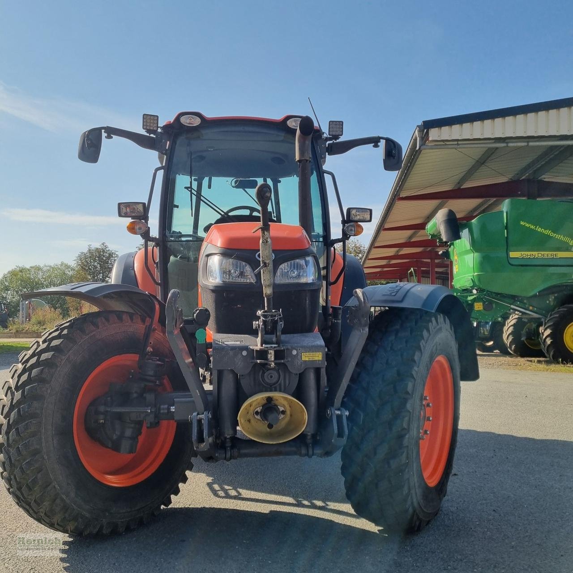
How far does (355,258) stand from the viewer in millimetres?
4828

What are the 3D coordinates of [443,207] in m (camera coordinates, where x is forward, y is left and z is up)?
(17.84, -5.31, 2.68)

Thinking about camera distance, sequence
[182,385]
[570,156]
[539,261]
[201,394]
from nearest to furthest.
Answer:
[201,394], [182,385], [539,261], [570,156]

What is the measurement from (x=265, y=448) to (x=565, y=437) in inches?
128

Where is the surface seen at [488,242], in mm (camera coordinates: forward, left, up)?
(9688, -3697, 808)

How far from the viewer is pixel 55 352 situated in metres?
2.43

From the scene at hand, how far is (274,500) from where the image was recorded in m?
3.09

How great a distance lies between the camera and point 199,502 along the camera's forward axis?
10.00ft

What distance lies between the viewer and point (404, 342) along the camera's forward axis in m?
2.71

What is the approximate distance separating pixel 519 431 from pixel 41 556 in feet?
12.9

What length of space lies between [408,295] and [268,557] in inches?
57.3

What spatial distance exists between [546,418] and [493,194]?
1019 cm

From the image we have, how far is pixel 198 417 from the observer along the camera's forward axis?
7.55 feet

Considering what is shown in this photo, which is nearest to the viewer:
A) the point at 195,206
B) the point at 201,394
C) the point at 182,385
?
the point at 201,394

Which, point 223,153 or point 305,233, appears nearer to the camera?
point 305,233

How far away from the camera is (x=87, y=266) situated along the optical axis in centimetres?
4019

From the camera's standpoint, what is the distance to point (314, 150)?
3689 mm

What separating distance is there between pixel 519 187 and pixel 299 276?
1278 cm

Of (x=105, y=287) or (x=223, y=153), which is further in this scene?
(x=223, y=153)

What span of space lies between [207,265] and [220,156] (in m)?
1.23

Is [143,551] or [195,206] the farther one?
[195,206]

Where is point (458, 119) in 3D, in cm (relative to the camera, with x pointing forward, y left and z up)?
(924, -300, 292)

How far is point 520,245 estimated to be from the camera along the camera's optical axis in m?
9.56
